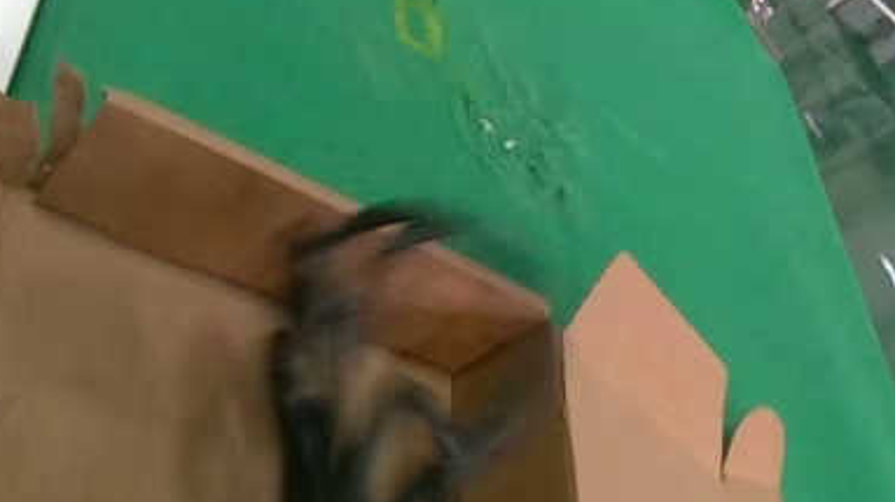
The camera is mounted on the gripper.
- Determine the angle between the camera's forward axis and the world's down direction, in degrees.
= 52
